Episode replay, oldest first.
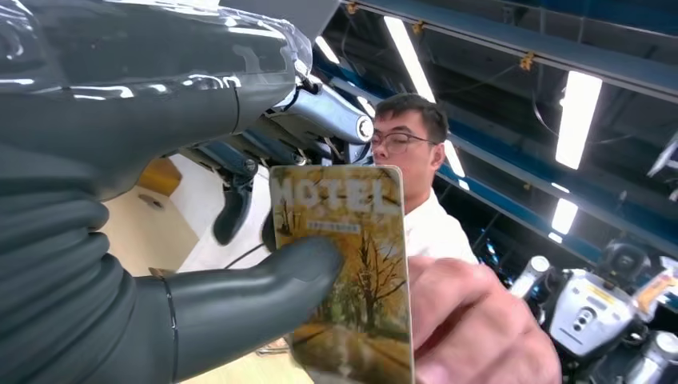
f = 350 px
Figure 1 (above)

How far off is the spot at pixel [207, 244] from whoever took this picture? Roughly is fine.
52 cm
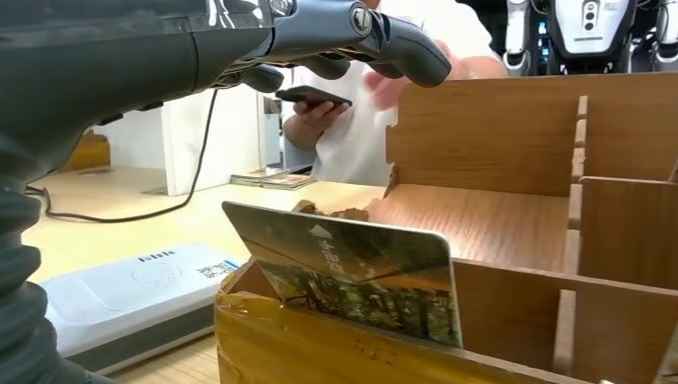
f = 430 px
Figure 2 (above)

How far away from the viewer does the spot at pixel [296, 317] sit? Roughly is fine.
13 cm
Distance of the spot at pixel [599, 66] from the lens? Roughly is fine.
167 cm
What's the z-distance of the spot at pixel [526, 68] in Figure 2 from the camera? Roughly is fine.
179 cm
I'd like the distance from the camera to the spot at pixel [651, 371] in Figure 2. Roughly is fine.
12 cm
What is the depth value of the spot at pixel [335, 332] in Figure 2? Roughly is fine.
12 cm
